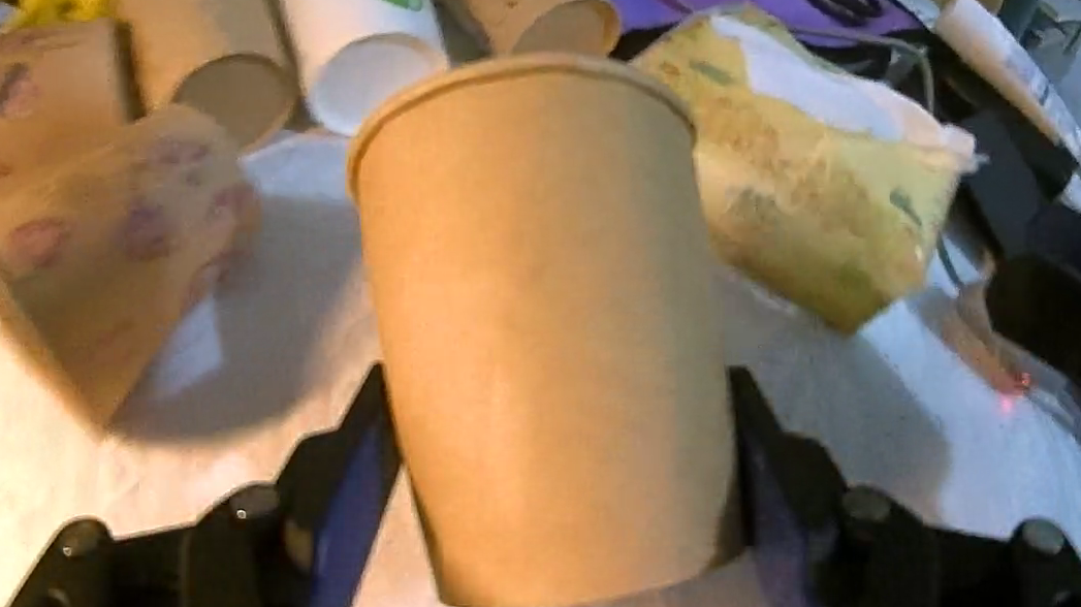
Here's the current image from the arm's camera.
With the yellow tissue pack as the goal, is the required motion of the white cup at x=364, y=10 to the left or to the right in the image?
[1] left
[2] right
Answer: [2]
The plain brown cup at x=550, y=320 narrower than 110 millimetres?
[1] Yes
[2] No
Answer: [1]
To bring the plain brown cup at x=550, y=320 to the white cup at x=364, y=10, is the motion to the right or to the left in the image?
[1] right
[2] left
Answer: [2]
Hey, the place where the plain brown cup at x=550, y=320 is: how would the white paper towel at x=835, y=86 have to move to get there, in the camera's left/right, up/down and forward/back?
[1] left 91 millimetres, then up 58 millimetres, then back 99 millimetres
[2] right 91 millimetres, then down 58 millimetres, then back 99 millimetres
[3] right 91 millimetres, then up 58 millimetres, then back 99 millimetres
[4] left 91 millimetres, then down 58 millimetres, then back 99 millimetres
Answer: [4]
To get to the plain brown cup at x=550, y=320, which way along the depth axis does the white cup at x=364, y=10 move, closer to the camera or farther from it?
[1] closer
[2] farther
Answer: [1]
